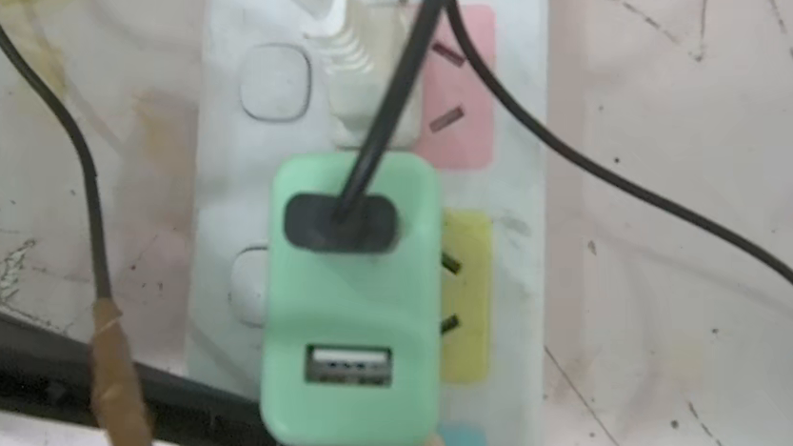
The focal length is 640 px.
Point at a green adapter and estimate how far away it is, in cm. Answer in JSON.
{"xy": [351, 304], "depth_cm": 8.7}
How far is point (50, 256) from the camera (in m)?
0.174
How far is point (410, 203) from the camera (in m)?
0.089
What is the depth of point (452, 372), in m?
0.134
